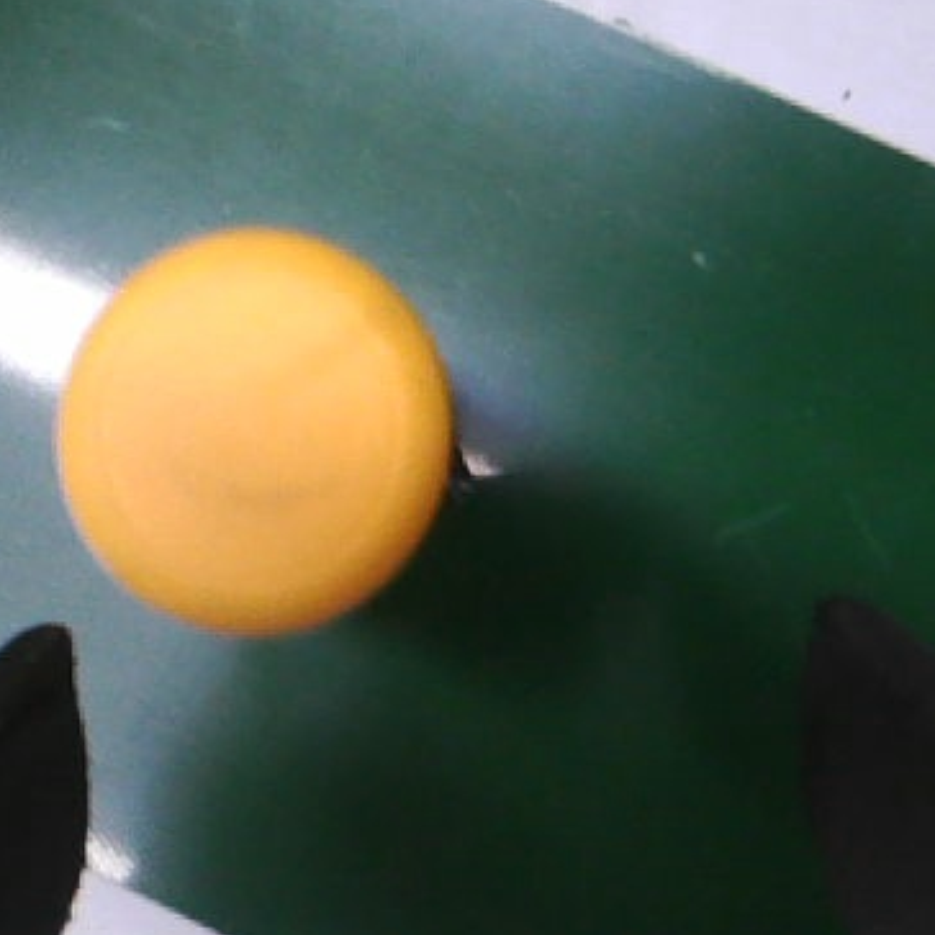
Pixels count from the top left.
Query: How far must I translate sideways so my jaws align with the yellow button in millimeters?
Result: left by 17 mm
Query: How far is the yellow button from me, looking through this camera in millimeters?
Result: 105 mm
